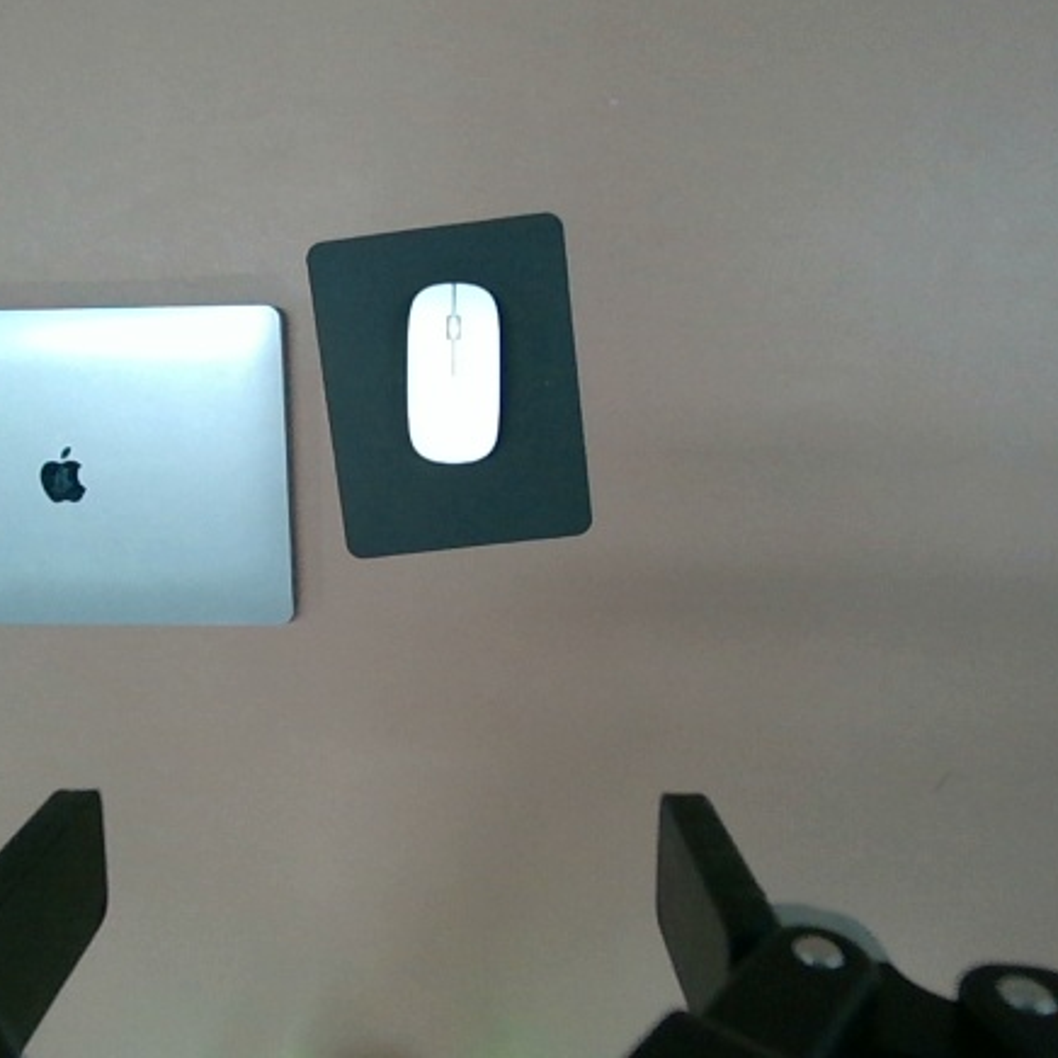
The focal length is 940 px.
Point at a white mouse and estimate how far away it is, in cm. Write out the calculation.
Position in the image: (457, 328)
Edge pixels: (454, 282), (454, 462)
Size in pixels = 462 - 282 = 180 px
Real size ≈ 11.3 cm
Depth = focal length × real size / size in pixels = 940 × 11.3 / 180 = 59.0 cm
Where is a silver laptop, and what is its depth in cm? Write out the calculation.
Position in the image: (52, 464)
Edge pixels: (56, 311), (62, 622)
Size in pixels = √((62 - 56)² + (622 - 311)²) = 311 px
Real size ≈ 20.9 cm
Depth = focal length × real size / size in pixels = 940 × 20.9 / 311 = 63.2 cm
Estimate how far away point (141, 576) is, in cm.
63.4
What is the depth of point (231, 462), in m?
0.62
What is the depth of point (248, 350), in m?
0.60
